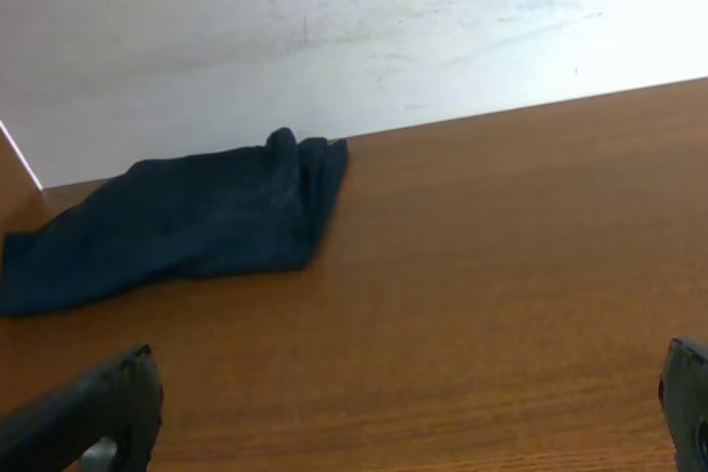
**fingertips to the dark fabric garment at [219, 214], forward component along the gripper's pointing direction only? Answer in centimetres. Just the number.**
33.9

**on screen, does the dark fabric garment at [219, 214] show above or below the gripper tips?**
above

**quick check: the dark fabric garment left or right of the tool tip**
left

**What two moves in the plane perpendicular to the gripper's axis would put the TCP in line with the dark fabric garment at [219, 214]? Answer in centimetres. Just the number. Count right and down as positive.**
(-17.9, 15.7)

